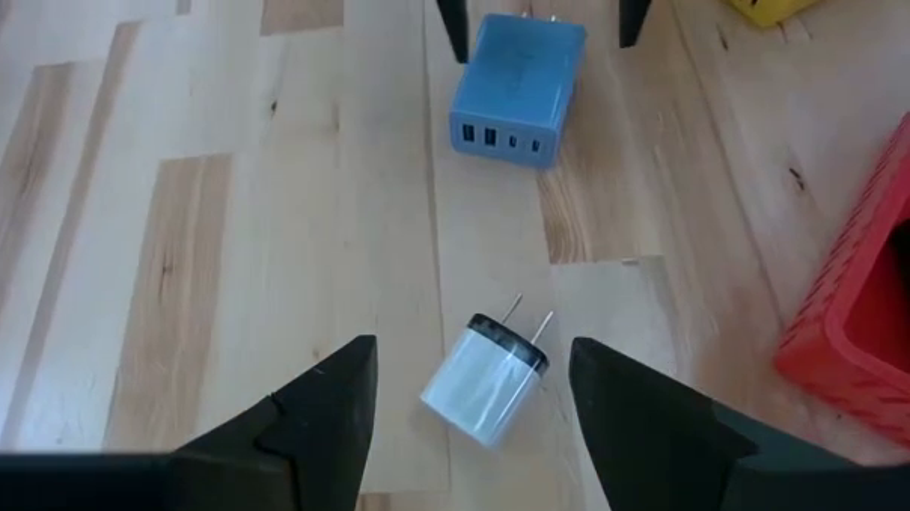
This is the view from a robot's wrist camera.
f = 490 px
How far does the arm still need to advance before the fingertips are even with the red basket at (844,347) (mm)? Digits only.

5

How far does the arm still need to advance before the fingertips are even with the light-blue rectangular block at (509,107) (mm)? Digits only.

106

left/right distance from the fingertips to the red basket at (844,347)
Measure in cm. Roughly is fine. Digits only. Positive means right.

+9

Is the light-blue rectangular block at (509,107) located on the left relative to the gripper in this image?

no

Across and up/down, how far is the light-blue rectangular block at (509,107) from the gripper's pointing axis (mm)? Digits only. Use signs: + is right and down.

+21, -50

